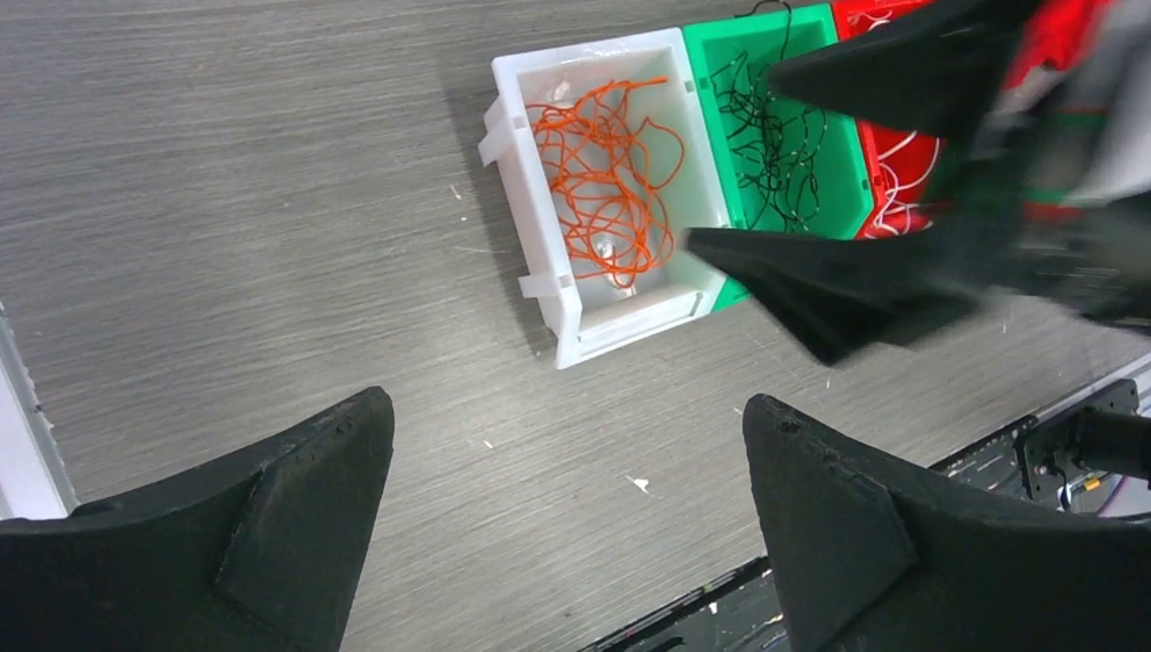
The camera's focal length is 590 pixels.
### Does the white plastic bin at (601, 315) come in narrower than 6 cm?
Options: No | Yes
No

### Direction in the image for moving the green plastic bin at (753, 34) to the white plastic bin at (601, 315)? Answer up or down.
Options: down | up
down

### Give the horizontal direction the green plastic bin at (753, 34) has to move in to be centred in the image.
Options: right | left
left

